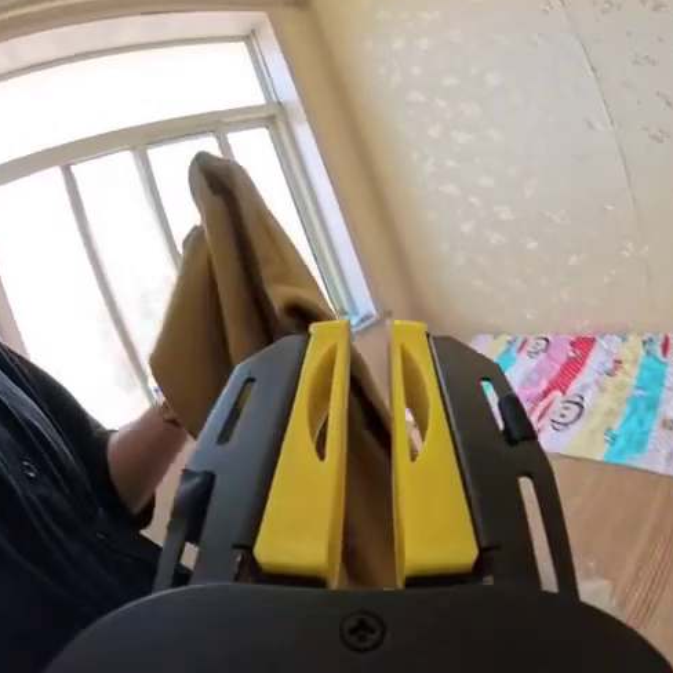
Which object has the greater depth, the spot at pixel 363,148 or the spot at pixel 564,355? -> The spot at pixel 363,148
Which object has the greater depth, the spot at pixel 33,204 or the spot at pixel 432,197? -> The spot at pixel 432,197
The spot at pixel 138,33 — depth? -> 1.65 metres
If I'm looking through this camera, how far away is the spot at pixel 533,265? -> 1.67 metres
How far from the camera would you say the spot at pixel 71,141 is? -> 1.56 metres
